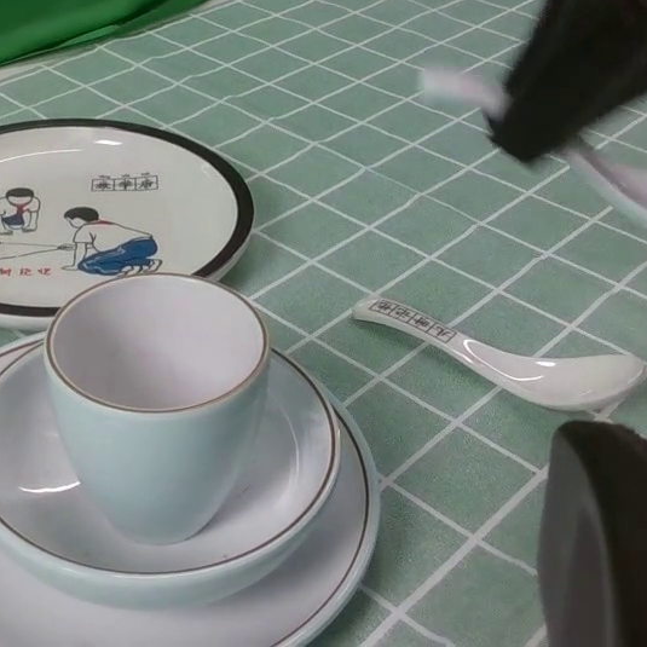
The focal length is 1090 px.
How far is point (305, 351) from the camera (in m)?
0.498
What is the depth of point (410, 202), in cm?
61.5
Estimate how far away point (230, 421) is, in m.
0.339
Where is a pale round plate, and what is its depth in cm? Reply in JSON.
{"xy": [42, 207], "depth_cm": 58.4}
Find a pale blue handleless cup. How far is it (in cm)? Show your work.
Location: (155, 340)
Edges: (157, 273), (157, 543)
Apparent span = 543 - 273 = 270 px
True span ≈ 9.4 cm
Distance from the camera = focal length * true span / apparent span = 1090 * 9.4 / 270 = 37.9 cm
